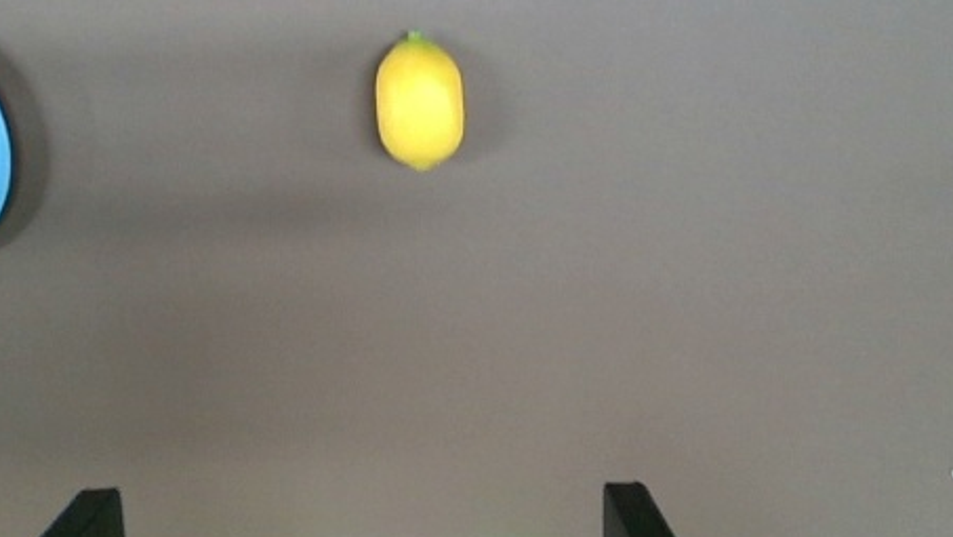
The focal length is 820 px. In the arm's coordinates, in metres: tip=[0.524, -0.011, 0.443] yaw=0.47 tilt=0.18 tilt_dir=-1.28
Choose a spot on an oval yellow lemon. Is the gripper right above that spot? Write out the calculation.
Oval yellow lemon: pixel (421, 112)
Going straight down, the gripper lands at: (414, 120)
Gap right in the picture: about 0.005 m
Gap up in the picture: about 0.005 m
Picture right, in the arm's axes = (cos(yaw), sin(yaw)) = (cos(0.47), sin(0.47)) = (0.892, 0.453)
Picture up, in the arm's axes = (-sin(yaw), cos(yaw)) = (-0.453, 0.892)
Move = gap right * picture right + gap up * picture up = 0.005 * (0.892, 0.453) + 0.005 * (-0.453, 0.892) = (0.002, 0.007) m
Goal = tip + move = (0.524, -0.011) + (0.002, 0.007) = (0.526, -0.004) m
Length of the move = sqrt(0.002^2 + 0.007^2) = 0.007 m
Lined up (within 0.02 m)? 0.007 < 0.02, so yes
